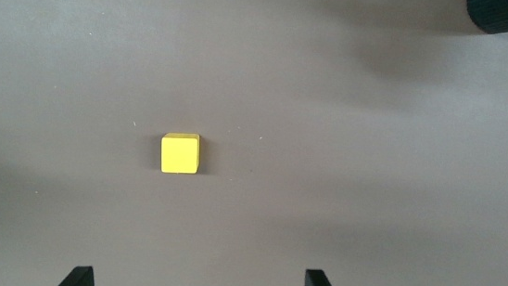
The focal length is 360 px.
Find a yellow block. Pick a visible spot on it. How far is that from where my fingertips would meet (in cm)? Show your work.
Where the fingertips would meet: pixel (203, 278), depth: about 16.4 cm
Yellow block: pixel (180, 148), depth: about 49.9 cm
Forward = object depth - fingertip depth = 49.9 - 16.4 = 33.5 cm
Right of the fingertips: about -5.3 cm
Down from the fingertips: about -5.9 cm
Total distance = sqrt(forward^2 + right^2 + down^2) = sqrt(33.5^2 + (-5.3)^2 + (-5.9)^2) = 34.4 cm
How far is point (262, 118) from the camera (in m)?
0.54
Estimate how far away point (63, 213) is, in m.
0.57
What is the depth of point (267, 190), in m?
0.56
